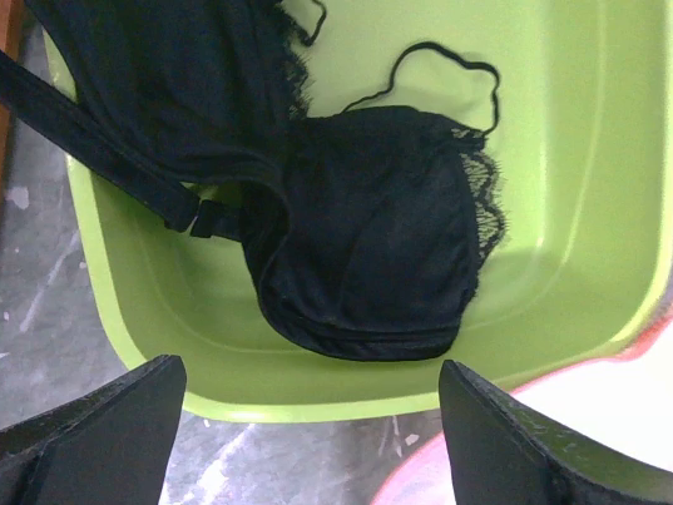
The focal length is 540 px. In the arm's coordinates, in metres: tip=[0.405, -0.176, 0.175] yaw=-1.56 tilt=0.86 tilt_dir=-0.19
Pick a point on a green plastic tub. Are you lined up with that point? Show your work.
Green plastic tub: pixel (583, 53)
Spot straight below the gripper: (261, 321)
Offset right in the image ≈ 0.177 m
Offset up in the image ≈ 0.151 m
Image right, in the arm's axes = (cos(yaw), sin(yaw)) = (cos(-1.56), sin(-1.56)) = (0.011, -1.000)
Image up, in the arm's axes = (-sin(yaw), cos(yaw)) = (1.000, 0.011)
Move = offset right × image right + offset up × image up = 0.177 × (0.011, -1.000) + 0.151 × (1.000, 0.011) = (0.153, -0.175) m
New position = tip + move = (0.405, -0.176) + (0.153, -0.175) = (0.558, -0.351) m
Length of the move = √(0.153² + (-0.175)²) = 0.232 m
Lined up (within 0.02 m)? 0.232 ≥ 0.02, so no
